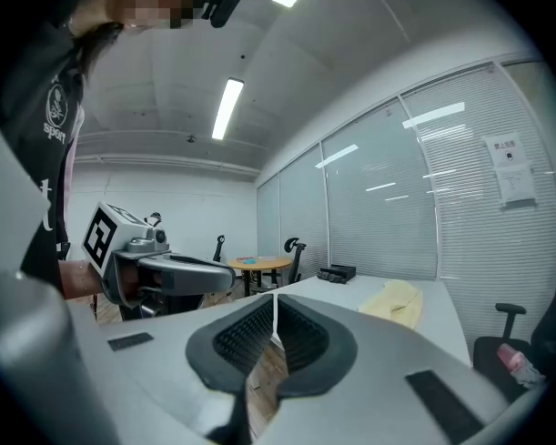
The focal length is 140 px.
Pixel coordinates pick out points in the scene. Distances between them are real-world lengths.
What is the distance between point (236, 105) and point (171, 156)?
155.0 centimetres

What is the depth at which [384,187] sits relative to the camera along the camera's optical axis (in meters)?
1.00

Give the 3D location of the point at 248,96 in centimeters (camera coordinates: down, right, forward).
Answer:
(-222.4, -51.6, 189.1)

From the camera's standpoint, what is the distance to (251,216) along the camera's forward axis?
322.5 cm

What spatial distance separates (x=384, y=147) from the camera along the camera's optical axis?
0.97 m

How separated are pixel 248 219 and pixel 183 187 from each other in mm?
1634

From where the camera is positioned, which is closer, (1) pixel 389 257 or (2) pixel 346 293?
(2) pixel 346 293

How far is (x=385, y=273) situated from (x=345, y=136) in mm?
1474

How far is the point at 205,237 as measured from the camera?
8.875 ft

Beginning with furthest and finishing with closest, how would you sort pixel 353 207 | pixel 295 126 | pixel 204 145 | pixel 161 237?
pixel 204 145 → pixel 295 126 → pixel 353 207 → pixel 161 237

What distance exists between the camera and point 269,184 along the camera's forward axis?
2.76 metres

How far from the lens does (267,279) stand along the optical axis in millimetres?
2318

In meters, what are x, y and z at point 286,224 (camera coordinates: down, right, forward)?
(0.031, 0.134, 2.247)

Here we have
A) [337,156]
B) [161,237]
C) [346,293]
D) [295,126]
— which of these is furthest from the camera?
[295,126]

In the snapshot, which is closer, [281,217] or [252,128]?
[281,217]

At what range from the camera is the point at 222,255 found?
9.242 ft

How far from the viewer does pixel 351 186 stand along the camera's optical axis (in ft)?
4.23

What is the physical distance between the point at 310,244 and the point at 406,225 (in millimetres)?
1116

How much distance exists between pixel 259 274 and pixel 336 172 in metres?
1.81

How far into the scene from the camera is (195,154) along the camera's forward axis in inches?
101.20

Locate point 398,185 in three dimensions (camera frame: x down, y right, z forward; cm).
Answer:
(-30.9, 98.9, 89.9)

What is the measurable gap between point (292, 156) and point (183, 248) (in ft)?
8.96

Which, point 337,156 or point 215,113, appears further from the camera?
point 215,113
